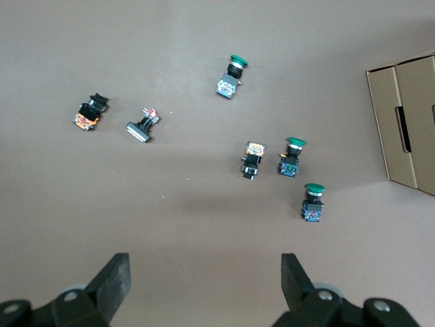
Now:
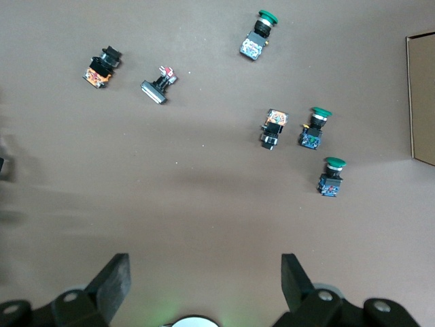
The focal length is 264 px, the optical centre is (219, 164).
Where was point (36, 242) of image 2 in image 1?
[26, 284]
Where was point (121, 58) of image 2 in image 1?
[108, 103]
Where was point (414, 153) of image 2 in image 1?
[390, 175]
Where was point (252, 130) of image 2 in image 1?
[233, 162]
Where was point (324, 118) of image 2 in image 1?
[299, 147]
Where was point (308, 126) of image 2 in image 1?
[285, 155]
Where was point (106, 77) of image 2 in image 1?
[94, 120]
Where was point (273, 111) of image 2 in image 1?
[251, 143]
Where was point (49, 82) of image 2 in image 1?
[41, 128]
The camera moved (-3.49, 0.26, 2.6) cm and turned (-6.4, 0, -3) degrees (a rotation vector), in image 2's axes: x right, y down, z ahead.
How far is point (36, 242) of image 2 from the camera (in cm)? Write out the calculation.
In image 1: (26, 284)
Lens distortion: small
With the camera's turn undone = (26, 284) rotated by (6.4, 0, 3) degrees = (29, 240)
Disparity in x = 29 - 36 = -7 px, too small to triangulate
Depth by eye ~ 60.9 cm
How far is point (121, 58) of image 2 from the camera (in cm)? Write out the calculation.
In image 1: (108, 103)
Lens distortion: small
With the camera's turn undone = (108, 103) rotated by (6.4, 0, 3) degrees = (108, 65)
Disparity in x = 108 - 121 = -13 px
Pixels from centre = 108 - 219 = -111 px
Depth = (focal length * move right - pixels from centre * move ahead) / disparity = (264 * (-3.49) - (-111) * 2.6) / (-13) = (-921.36 - (-288.6)) / (-13) = -632.76 / (-13) = 48.7 cm
